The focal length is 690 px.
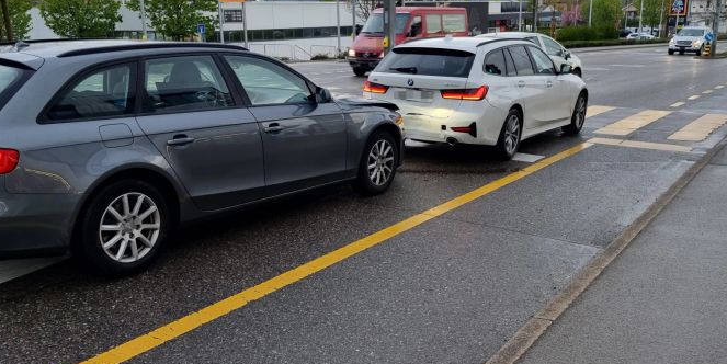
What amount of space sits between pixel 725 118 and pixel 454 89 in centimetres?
772

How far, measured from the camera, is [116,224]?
15.1 feet

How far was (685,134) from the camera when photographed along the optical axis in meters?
11.5

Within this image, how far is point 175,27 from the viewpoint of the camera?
42490mm

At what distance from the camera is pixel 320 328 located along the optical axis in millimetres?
4023

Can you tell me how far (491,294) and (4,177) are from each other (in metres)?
3.09

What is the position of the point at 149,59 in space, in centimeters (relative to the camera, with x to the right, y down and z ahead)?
(-153, -88, 494)

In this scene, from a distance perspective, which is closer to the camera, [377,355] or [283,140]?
[377,355]

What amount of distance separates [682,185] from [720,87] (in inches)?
576

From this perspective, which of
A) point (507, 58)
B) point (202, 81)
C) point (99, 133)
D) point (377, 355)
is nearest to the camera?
point (377, 355)

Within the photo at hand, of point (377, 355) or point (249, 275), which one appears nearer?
point (377, 355)

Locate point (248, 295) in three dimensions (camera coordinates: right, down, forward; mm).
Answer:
(-751, 740, 4491)

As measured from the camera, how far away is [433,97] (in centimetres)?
850

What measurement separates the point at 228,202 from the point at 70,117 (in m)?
1.36

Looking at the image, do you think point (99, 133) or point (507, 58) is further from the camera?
point (507, 58)

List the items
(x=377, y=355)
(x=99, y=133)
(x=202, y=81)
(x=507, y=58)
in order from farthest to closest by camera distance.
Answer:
1. (x=507, y=58)
2. (x=202, y=81)
3. (x=99, y=133)
4. (x=377, y=355)

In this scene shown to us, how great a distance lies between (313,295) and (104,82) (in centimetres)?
201

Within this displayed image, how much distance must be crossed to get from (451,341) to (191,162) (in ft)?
7.51

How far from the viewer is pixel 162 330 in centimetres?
396

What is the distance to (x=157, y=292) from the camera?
4.53 metres

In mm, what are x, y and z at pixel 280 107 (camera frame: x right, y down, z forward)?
(-696, -617, 5769)

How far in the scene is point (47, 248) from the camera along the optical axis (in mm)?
4237

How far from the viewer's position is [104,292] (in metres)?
4.50
